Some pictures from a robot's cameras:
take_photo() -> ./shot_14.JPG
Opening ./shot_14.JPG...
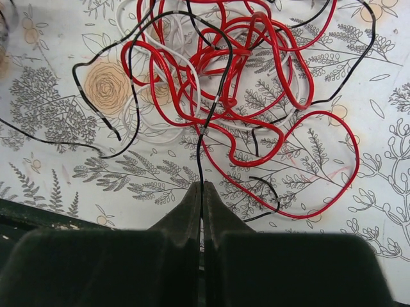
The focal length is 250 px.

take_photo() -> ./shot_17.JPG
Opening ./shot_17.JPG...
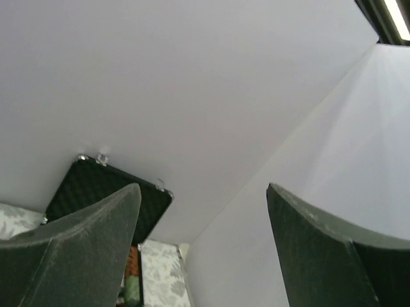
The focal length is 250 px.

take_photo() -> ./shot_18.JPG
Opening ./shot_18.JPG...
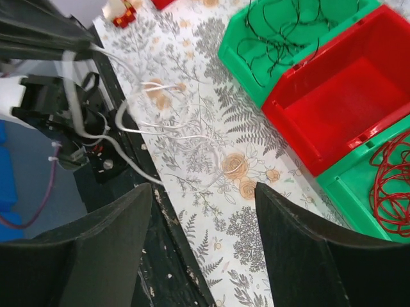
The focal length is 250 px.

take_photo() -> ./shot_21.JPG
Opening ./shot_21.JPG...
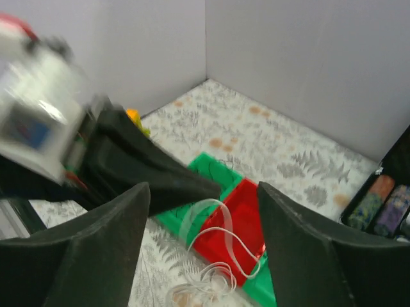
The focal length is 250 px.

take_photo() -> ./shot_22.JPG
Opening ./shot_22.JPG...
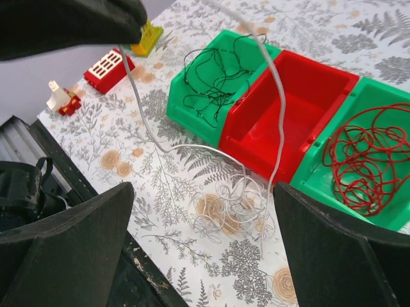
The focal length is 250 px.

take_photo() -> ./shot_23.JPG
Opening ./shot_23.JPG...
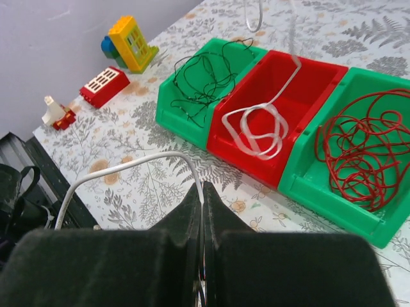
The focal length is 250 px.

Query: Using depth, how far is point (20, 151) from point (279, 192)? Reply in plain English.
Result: It's about 0.563 metres.
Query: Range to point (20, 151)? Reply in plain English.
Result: Point (20, 151) sits about 0.559 metres away.
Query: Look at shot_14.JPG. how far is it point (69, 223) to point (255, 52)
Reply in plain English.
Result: Approximately 0.204 metres.
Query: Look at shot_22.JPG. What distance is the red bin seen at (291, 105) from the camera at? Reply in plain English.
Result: Somewhere near 0.429 metres.
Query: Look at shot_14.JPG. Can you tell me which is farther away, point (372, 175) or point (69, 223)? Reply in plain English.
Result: Point (69, 223), I'd say.
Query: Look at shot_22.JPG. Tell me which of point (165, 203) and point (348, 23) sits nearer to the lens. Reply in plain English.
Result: Point (165, 203) is closer.
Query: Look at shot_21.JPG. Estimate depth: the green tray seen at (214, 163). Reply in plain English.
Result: 0.586 metres or so.
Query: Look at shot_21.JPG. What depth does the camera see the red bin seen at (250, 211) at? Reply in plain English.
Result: 0.586 metres from the camera.
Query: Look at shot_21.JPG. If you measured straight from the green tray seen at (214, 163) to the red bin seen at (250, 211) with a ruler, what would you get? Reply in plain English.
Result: The distance is about 0.139 metres.
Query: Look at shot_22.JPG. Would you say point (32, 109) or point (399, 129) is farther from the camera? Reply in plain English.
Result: It would be point (32, 109).
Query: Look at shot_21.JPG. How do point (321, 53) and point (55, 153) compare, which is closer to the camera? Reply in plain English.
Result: Point (55, 153), by the look of it.
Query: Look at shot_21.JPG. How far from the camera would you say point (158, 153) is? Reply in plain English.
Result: Roughly 0.210 metres from the viewpoint.
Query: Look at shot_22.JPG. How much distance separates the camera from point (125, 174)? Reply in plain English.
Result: 0.446 metres from the camera.
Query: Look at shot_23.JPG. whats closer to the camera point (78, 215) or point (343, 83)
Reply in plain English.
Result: It's point (343, 83).
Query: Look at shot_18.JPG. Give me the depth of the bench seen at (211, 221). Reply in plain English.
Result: That's 0.366 metres.
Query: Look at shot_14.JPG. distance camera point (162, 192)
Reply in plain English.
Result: I'd say 0.187 metres.
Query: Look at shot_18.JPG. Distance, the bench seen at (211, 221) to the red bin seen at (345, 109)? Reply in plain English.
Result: approx 0.247 metres
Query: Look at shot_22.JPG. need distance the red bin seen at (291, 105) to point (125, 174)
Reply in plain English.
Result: They're about 0.312 metres apart.
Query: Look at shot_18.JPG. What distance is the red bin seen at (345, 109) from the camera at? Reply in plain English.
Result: Roughly 0.348 metres.
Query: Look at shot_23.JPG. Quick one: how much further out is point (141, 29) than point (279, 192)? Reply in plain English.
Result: About 0.382 metres.
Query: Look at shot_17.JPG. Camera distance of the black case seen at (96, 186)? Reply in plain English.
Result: Approximately 0.684 metres.
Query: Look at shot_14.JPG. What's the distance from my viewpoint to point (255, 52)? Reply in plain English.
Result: Its depth is about 0.163 metres.
